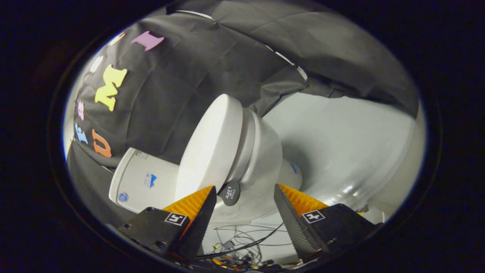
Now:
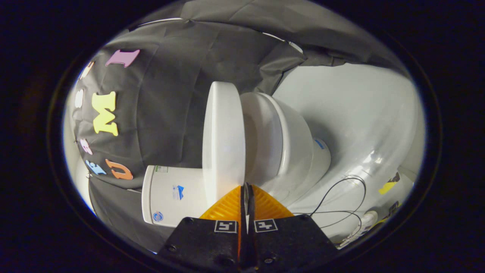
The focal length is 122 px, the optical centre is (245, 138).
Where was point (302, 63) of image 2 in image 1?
[302, 89]
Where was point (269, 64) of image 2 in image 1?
[271, 84]
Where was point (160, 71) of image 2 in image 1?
[173, 64]
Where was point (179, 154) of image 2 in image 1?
[162, 146]
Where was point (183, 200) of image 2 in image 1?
[152, 189]
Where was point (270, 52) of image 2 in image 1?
[276, 73]
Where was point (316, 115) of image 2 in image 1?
[298, 141]
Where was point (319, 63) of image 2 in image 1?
[318, 93]
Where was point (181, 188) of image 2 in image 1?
[154, 177]
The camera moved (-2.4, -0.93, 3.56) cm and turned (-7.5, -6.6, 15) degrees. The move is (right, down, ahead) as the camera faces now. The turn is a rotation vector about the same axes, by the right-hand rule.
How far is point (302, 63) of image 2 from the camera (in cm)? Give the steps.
In image 1: (302, 89)
Lens distortion: too large to triangulate
Depth ≈ 63.5 cm
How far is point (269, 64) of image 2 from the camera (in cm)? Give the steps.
In image 1: (271, 84)
Lens distortion: too large to triangulate
Depth ≈ 73.4 cm
